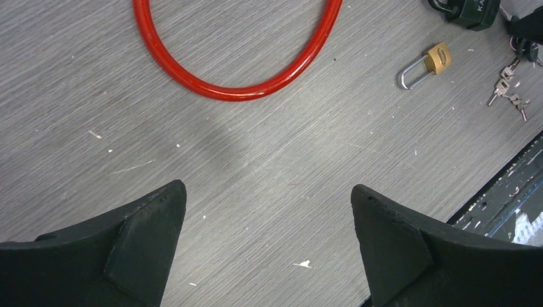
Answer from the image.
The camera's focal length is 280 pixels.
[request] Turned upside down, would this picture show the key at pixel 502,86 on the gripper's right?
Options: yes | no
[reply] no
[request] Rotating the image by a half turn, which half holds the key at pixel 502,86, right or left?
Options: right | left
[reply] left
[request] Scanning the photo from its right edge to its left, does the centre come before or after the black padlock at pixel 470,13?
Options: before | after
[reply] after
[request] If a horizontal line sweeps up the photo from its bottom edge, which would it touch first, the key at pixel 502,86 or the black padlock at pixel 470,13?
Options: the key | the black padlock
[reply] the key
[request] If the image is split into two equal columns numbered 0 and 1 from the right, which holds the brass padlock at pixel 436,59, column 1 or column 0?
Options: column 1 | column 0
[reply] column 0
